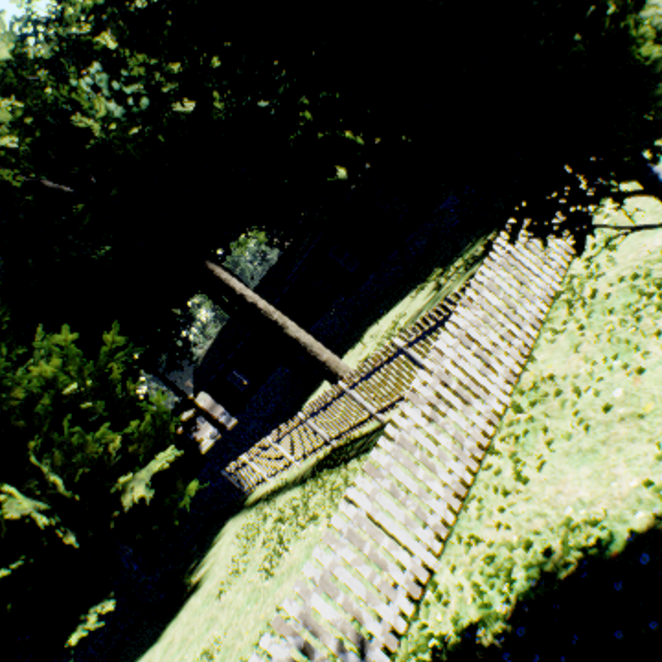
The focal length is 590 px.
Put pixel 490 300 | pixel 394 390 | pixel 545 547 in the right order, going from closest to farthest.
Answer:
1. pixel 545 547
2. pixel 490 300
3. pixel 394 390

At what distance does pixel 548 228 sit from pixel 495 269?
5812 millimetres

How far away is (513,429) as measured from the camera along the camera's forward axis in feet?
25.7

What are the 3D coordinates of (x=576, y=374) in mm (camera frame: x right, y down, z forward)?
(2894, 476, 7414)

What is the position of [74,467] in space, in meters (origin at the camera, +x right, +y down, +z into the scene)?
(-7.15, 3.75, 16.20)

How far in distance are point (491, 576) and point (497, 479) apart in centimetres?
146

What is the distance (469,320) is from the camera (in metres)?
8.78

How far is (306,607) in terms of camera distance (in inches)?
248

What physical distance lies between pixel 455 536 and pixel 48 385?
14505 millimetres

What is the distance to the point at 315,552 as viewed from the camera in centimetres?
653

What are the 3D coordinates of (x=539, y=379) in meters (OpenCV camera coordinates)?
(2.75, 0.61, 8.27)

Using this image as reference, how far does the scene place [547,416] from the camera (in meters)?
7.36

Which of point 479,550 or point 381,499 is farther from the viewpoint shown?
point 381,499

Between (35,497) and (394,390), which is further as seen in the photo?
(35,497)

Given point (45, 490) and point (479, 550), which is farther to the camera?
point (45, 490)

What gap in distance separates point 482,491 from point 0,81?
21.9m

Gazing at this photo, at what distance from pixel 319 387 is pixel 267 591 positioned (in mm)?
14918

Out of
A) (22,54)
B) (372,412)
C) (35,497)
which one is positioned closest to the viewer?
(372,412)

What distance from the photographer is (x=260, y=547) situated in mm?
14679

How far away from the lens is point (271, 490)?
61.9 ft

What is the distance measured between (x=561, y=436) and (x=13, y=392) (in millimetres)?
14841

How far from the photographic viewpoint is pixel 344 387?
13.3 metres

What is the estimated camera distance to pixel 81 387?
1815 centimetres
